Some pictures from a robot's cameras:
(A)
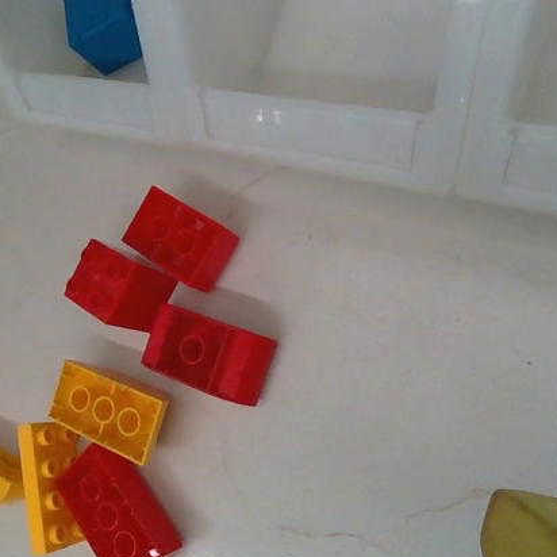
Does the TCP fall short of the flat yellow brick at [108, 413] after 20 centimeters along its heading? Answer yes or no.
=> No.
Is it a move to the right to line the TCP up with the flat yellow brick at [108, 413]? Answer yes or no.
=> No.
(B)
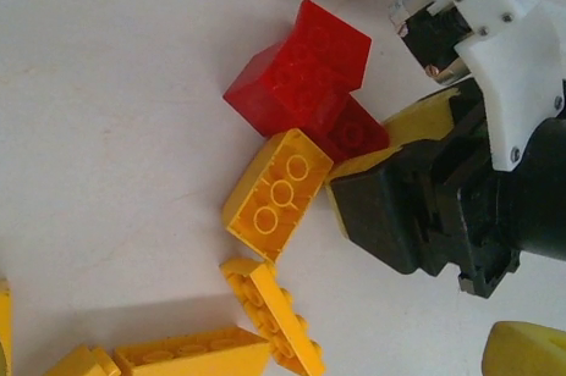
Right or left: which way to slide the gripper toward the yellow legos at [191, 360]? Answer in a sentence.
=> Pretty sure it's left.
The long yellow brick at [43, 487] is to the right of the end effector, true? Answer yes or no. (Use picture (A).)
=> No.
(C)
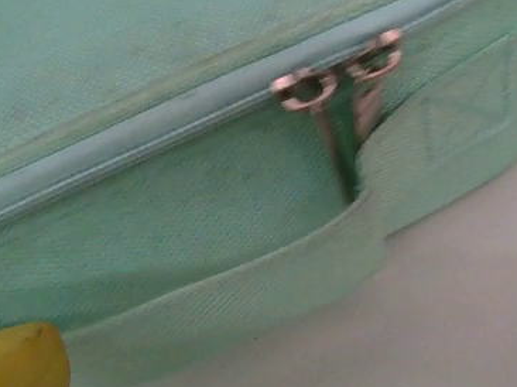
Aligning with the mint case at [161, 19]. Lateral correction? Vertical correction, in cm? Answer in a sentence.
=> Shift it 4.1 centimeters left and 4.3 centimeters up.
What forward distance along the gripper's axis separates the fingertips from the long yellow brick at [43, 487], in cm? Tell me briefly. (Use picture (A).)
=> 12.8 centimeters in the pointing direction.
